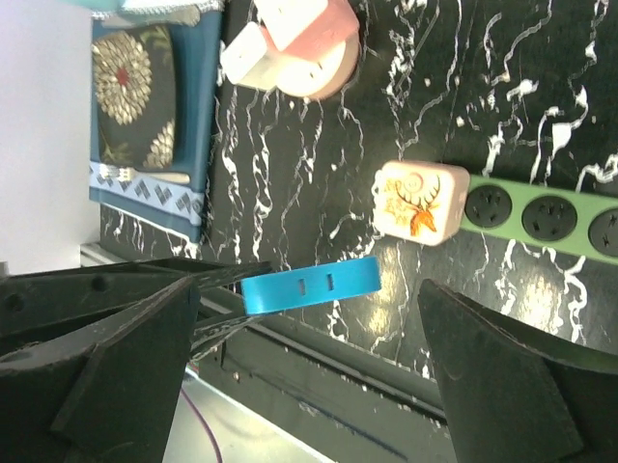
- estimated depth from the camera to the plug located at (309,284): 164mm
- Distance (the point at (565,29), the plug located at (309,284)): 294mm
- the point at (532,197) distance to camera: 292mm
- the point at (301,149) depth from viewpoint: 434mm
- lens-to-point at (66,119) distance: 661mm
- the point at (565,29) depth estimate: 289mm
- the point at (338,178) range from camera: 414mm
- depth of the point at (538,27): 297mm
